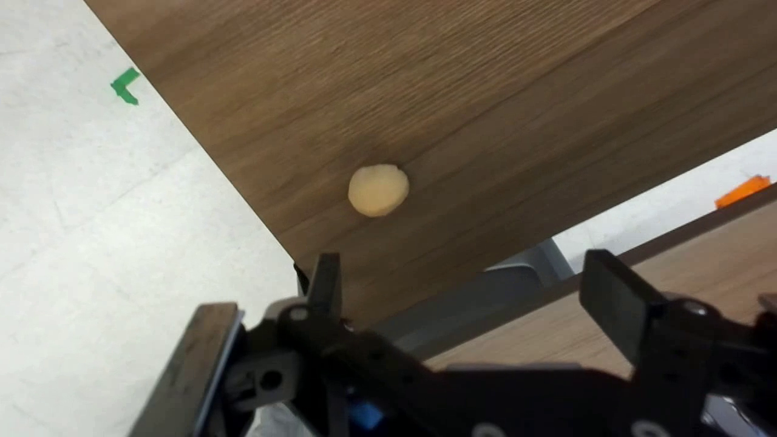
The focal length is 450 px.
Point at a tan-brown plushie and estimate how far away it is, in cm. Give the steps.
Pixel: (379, 190)
Opposite edges: (348, 196), (409, 184)
Span in the image = √((409 − 348)² + (196 − 184)²) = 62 px
Actual span ≈ 5.2 cm
Distance from the camera = focal length × actual span ÷ span in the image = 450 × 5.2 ÷ 62 = 37.7 cm
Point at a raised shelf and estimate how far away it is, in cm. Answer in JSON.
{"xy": [535, 334], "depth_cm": 32.1}
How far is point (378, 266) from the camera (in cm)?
43.7
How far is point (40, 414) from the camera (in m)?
1.443
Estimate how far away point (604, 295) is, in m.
0.145
